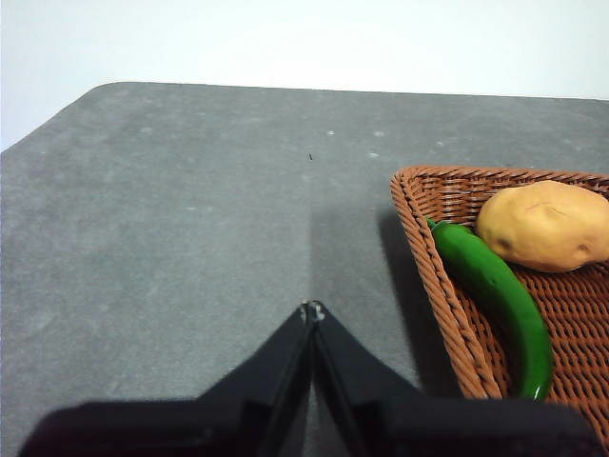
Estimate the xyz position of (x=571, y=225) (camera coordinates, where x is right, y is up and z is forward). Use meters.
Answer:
(0.173, 0.003, 0.290)

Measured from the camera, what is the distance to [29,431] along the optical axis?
219 millimetres

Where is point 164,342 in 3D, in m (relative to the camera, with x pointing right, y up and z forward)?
(-0.092, -0.071, 0.271)

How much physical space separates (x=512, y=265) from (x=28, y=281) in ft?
1.165

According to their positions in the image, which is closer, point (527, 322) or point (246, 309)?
point (527, 322)

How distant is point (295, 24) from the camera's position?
0.699 metres

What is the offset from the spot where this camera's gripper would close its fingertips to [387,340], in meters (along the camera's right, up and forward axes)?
(0.049, -0.045, 0.148)

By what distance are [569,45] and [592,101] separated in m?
0.113

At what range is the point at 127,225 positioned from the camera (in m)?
0.377

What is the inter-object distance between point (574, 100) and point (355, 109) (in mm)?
413

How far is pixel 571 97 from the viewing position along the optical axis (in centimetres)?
79.3

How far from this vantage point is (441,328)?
0.702 feet

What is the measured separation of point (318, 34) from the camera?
2.329ft

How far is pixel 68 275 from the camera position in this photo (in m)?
0.319

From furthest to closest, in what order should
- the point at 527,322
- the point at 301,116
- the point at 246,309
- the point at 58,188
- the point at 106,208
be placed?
1. the point at 301,116
2. the point at 58,188
3. the point at 106,208
4. the point at 246,309
5. the point at 527,322

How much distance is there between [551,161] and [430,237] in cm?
35.5

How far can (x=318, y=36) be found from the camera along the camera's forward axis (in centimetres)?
71.1

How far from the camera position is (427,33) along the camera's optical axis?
0.718 meters

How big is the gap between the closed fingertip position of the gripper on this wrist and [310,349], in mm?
19

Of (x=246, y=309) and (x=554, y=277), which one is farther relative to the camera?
(x=554, y=277)

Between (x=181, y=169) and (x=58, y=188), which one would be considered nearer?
(x=58, y=188)

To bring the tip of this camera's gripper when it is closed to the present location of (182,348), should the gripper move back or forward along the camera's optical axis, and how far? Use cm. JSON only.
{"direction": "forward", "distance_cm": 13.5}

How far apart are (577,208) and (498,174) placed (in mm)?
72

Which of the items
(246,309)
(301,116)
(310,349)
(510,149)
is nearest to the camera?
(310,349)

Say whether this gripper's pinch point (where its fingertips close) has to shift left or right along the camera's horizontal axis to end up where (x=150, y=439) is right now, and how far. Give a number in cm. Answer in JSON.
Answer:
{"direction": "left", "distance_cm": 1.9}

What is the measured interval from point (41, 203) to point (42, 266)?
0.338ft

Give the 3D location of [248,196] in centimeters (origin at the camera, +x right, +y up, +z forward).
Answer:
(-6.3, 3.2, 42.9)
